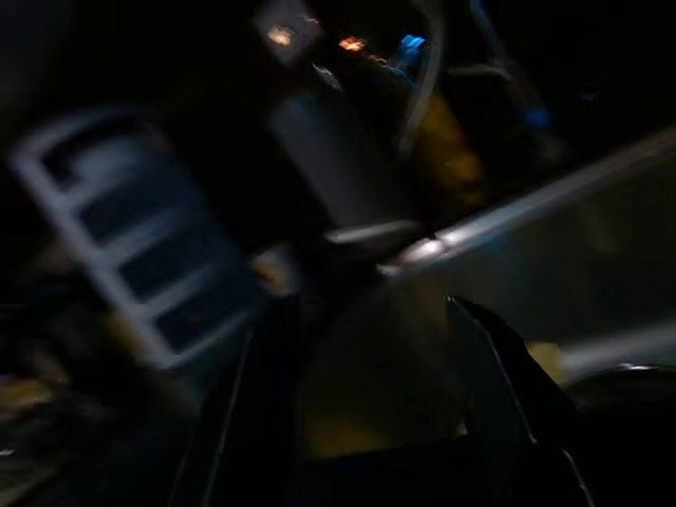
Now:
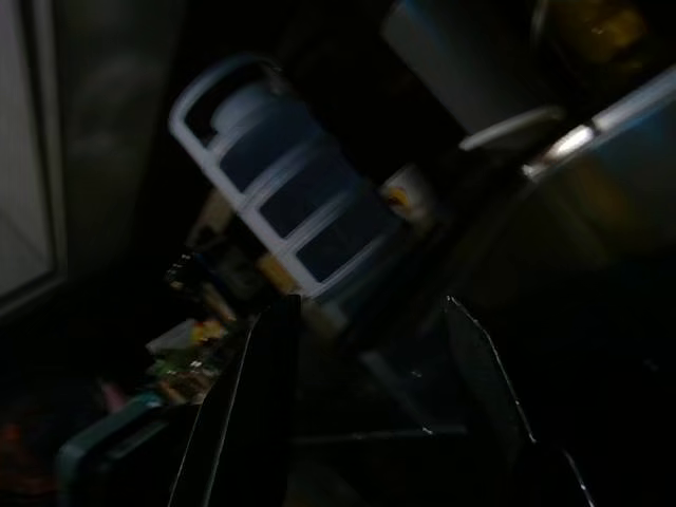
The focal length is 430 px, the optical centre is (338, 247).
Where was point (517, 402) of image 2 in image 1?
on the gripper
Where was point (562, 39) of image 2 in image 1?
[424, 164]
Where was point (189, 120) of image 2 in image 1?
[47, 161]
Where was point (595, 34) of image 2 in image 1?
[449, 166]
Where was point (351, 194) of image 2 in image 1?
[222, 265]
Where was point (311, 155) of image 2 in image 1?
[185, 220]
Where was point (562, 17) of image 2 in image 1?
[425, 147]
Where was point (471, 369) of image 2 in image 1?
on the gripper
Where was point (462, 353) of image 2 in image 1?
on the gripper
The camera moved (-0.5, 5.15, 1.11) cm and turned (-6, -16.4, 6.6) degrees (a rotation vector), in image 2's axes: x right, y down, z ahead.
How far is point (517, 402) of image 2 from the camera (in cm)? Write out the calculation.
In image 1: it moves with the camera, so can't triangulate
Depth by eye ≈ 7.8 cm
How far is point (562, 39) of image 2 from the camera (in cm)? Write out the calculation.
In image 1: (424, 164)
Lens distortion: small
Corrected for the turn = (424, 164) rotated by (6, 16.4, -6.6) degrees = (554, 86)
Parallax in y = 86 − 39 = 47 px
Pixels from centre = 86 − 247 = -161 px
Depth = (focal length × move down − pixels from centre × move ahead) / parallax = (430 × 5.15 − (-161) × 1.11) / 47 = (2214.5 − (-178.71)) / 47 = 2393.21 / 47 = 50.9 cm
